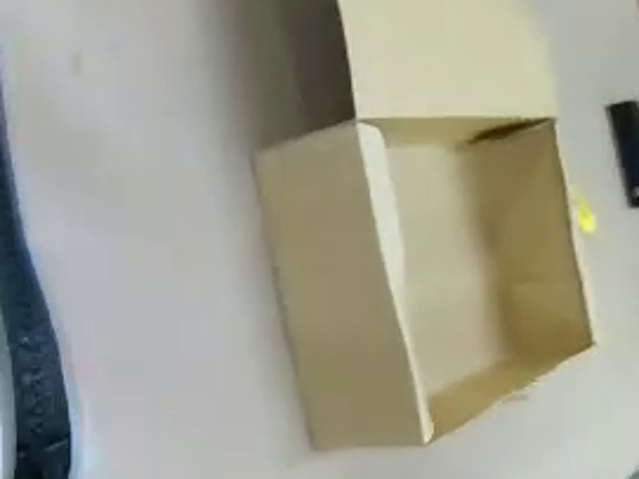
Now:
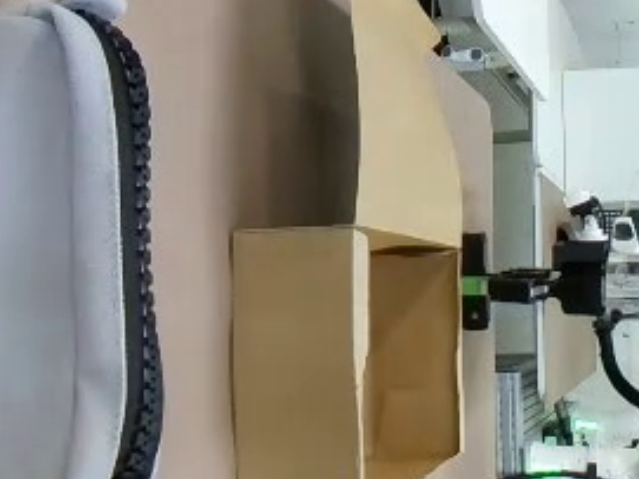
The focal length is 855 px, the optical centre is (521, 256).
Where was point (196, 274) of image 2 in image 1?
[211, 209]
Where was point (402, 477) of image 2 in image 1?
[510, 384]
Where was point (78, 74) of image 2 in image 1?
out of view
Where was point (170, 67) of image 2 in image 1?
[131, 7]
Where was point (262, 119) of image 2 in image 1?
[275, 31]
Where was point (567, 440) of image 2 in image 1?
out of view
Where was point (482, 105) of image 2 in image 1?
out of view
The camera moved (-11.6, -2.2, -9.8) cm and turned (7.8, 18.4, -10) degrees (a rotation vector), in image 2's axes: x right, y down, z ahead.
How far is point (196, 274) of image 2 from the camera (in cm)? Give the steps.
Same point in image 1: (211, 209)
Lens distortion: too large to triangulate
Estimated depth ≈ 48.1 cm
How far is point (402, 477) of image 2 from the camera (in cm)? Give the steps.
Same point in image 1: (510, 384)
Lens distortion: too large to triangulate
Estimated depth ≈ 63.5 cm
